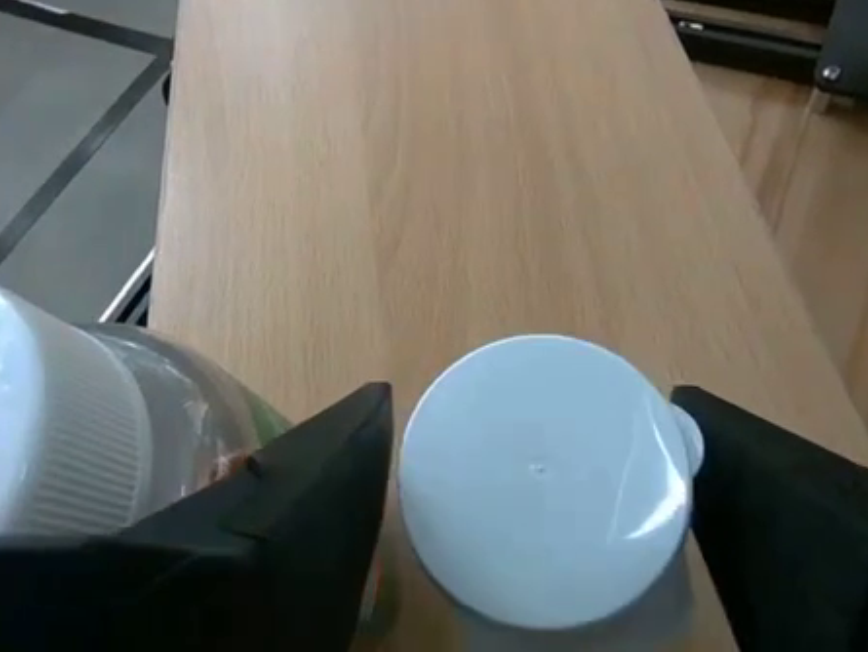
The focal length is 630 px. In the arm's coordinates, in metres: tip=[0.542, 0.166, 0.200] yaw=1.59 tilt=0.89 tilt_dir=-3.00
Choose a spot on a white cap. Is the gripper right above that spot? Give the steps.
White cap: at (549, 453)
Going straight down, the gripper lands at: (544, 416)
Offset right in the image ≈ 0.002 m
Offset up in the image ≈ -0.016 m
Image right, in the arm's axes = (cos(yaw), sin(yaw)) = (cos(1.59), sin(1.59)) = (-0.019, 1.000)
Image up, in the arm's axes = (-sin(yaw), cos(yaw)) = (-1.000, -0.019)
Move = offset right * image right + offset up * image up = 0.002 * (-0.019, 1.000) + (-0.016) * (-1.000, -0.019) = (0.016, 0.002) m
New position = tip + move = (0.542, 0.166) + (0.016, 0.002) = (0.558, 0.168) m
Distance to move = sqrt(0.016^2 + 0.002^2) = 0.016 m
Lined up (within 0.02 m)? 0.016 < 0.02, so yes
